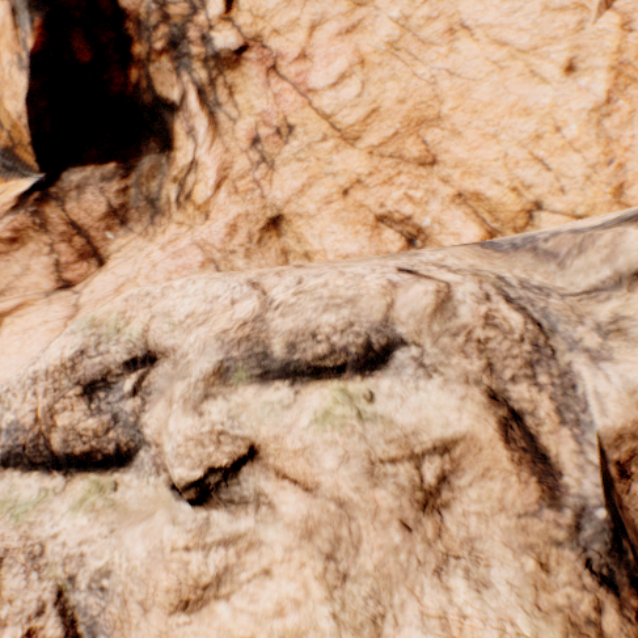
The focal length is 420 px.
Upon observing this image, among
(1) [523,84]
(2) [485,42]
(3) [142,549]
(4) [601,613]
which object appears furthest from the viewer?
(2) [485,42]

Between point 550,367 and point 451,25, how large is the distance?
933 centimetres

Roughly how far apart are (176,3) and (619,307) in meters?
11.0

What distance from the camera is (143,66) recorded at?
31.3 feet

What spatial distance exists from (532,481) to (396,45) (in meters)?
9.63

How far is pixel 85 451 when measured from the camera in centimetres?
411

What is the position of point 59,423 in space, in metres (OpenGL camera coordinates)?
(-2.62, -1.06, -4.10)

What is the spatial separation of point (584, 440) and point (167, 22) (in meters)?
11.2

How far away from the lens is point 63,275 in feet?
26.7

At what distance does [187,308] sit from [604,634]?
376 cm

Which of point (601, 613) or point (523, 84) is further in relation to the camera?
point (523, 84)

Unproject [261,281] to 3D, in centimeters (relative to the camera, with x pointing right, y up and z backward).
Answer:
(-52, 33, -371)

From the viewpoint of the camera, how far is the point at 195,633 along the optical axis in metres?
2.85

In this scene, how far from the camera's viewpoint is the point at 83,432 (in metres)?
4.08

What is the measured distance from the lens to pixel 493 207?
7.77 meters

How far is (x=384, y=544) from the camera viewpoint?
232 cm

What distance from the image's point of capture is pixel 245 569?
2894mm

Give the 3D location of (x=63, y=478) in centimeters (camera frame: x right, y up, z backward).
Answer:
(-263, -165, -418)

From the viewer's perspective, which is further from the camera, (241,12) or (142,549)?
(241,12)

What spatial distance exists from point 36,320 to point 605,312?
24.4 feet

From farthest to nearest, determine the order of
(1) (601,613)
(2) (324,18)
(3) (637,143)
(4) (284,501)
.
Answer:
(2) (324,18), (3) (637,143), (4) (284,501), (1) (601,613)

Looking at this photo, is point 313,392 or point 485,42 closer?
point 313,392

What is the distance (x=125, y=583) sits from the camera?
3305 mm
